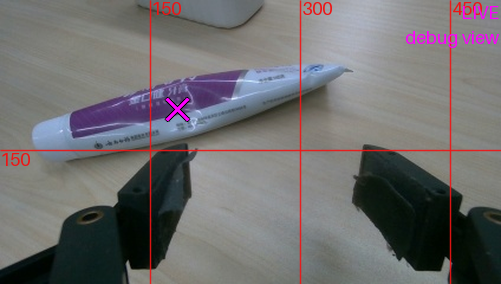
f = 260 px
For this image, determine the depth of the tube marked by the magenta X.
Roughly 160 millimeters.
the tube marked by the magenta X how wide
I'd estimate 36 millimeters.
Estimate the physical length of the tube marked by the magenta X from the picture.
About 189 millimeters.
